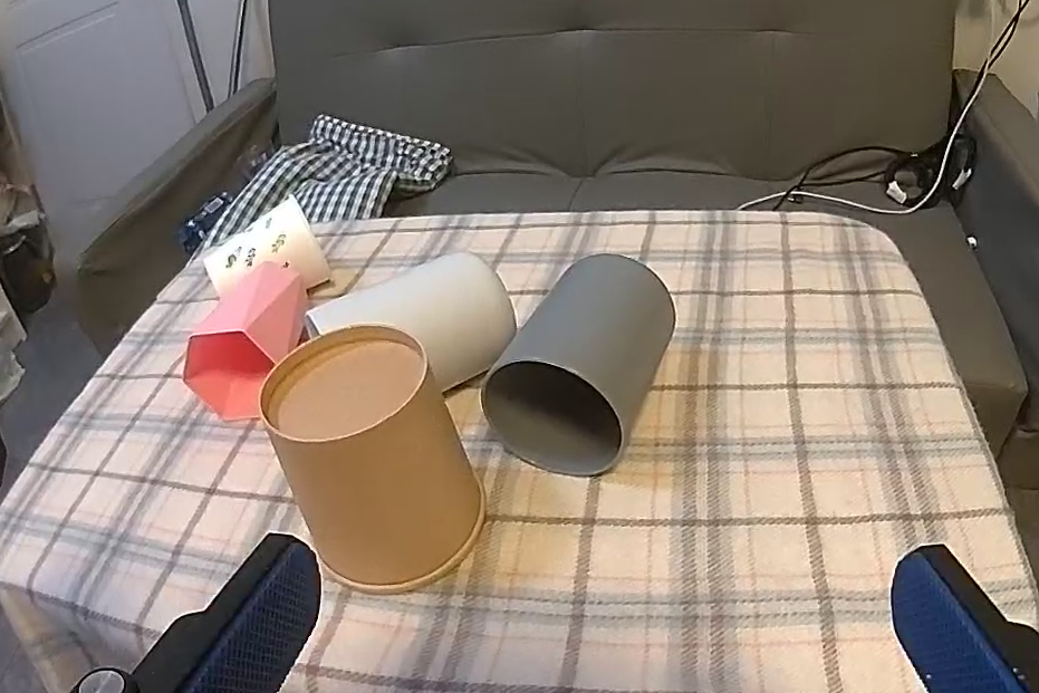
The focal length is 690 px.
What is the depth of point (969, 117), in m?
0.89
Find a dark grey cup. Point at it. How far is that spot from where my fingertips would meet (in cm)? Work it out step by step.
Where the fingertips would meet: at (615, 534), depth ≈ 12.9 cm
Dark grey cup: at (563, 397), depth ≈ 36.6 cm
Forward = object depth − fingertip depth = 36.6 − 12.9 = 23.7 cm
Right of the fingertips ≈ -2.6 cm
Down from the fingertips ≈ -0.8 cm
Distance = √(forward² + right² + down²) = √(23.7² + (-2.6)² + (-0.8)²) = 23.9 cm
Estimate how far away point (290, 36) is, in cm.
105.4
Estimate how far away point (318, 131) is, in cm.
108.9
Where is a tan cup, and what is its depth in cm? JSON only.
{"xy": [358, 423], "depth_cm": 24.6}
